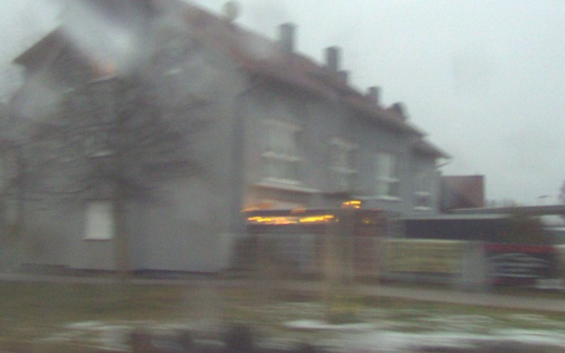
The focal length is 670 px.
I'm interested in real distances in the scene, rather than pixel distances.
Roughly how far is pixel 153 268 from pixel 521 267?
12.9 m

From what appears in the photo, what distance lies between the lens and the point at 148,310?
11775 millimetres

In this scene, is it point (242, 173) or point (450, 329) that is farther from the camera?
point (242, 173)

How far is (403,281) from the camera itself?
1685 centimetres

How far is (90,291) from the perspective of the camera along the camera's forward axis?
15.2 m

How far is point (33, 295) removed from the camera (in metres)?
15.0

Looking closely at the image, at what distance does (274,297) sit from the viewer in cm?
1370

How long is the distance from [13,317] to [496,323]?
7.95 m

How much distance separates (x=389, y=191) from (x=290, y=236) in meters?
13.1

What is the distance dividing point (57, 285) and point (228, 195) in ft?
20.5

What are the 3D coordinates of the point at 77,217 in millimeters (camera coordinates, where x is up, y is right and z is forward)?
(-1471, -7675, 24640)

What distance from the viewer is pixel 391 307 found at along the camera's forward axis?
39.6 feet

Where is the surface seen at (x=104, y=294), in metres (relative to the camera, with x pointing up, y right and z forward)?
(-2.53, -3.94, 14.44)

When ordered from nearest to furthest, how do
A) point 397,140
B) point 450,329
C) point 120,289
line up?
point 450,329
point 120,289
point 397,140

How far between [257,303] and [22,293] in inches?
247

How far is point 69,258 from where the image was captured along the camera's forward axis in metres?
24.7

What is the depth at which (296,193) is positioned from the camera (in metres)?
24.0

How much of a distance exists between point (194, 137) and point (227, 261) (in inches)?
174

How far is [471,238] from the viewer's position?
16.1m

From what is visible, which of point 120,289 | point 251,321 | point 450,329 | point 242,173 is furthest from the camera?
point 242,173

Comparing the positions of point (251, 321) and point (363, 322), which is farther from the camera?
point (251, 321)

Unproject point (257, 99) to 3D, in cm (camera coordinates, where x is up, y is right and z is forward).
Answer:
(245, -86, 2212)

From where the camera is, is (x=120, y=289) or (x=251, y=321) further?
(x=120, y=289)
